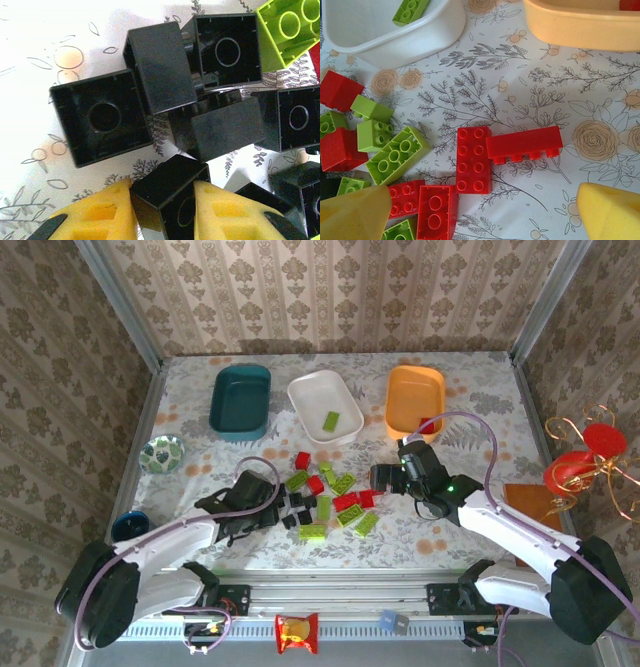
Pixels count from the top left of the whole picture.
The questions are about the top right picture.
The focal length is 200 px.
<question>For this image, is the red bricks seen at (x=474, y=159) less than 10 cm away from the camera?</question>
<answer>No</answer>
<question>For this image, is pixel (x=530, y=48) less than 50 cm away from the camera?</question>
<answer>Yes</answer>
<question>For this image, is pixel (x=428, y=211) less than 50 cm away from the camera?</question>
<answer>Yes</answer>
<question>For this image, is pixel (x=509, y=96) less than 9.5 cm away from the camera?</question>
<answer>No</answer>
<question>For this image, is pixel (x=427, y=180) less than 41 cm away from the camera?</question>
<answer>Yes</answer>
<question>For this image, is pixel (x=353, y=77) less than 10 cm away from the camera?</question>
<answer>No</answer>
